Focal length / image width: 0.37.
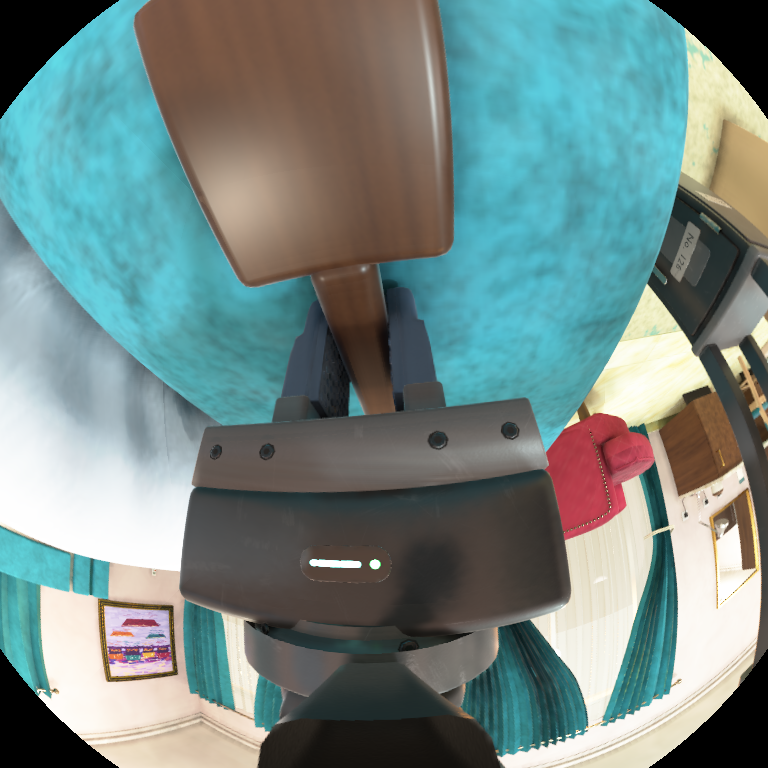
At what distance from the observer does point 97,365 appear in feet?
0.59

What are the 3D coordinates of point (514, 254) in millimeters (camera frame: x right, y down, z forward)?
(57, -56, 104)

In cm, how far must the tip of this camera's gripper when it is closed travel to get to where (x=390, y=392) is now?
3.4

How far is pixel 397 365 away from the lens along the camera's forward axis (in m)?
0.09

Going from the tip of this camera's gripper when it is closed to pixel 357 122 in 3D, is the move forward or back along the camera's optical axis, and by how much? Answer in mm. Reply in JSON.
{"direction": "back", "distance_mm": 86}

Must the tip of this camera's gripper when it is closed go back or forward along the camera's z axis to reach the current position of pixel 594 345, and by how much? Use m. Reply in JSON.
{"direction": "forward", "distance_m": 0.031}

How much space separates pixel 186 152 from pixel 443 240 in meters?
0.07

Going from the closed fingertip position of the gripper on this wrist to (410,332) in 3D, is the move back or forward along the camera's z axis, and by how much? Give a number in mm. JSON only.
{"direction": "back", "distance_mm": 35}

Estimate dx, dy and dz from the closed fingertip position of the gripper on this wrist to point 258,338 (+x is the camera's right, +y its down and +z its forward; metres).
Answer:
(-0.061, 0.003, 0.014)

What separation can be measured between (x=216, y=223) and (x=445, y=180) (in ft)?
0.20

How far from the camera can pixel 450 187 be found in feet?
0.19

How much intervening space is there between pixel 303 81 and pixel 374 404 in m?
0.13

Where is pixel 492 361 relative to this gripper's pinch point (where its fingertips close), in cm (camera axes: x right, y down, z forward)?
(7.6, 1.3, 3.9)

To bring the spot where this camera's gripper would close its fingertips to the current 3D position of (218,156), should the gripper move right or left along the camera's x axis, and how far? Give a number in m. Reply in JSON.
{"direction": "left", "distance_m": 0.032}

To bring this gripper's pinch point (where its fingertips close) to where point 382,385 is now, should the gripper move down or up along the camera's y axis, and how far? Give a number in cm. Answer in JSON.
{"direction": "down", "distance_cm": 2.8}

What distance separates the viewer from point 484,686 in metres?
0.97

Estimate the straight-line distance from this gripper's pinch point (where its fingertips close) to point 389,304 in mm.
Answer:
25

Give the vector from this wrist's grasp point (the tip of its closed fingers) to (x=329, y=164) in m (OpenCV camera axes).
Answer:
(-0.005, -0.023, -0.078)

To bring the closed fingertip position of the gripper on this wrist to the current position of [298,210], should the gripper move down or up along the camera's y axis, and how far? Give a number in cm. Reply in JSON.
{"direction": "up", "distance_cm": 1.6}

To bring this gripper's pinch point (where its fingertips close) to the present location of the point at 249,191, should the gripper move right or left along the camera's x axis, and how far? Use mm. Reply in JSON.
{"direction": "left", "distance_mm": 26}
